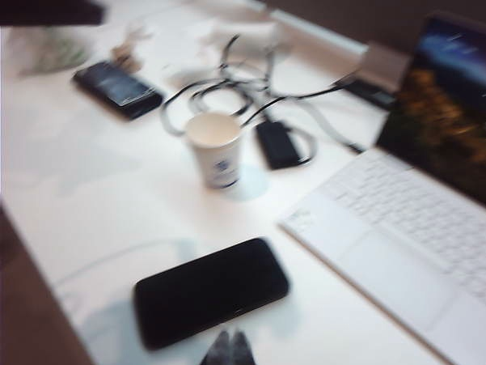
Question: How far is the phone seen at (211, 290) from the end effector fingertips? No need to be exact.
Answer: ~31 centimetres

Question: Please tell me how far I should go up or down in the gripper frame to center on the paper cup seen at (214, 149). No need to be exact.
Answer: down by 10 centimetres

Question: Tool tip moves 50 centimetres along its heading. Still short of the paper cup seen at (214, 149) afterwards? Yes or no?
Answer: no

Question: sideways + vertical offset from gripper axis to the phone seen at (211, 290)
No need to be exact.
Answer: left by 5 centimetres, then down by 22 centimetres

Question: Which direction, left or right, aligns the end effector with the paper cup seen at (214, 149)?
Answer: left

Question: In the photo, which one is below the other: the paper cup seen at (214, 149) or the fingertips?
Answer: the fingertips

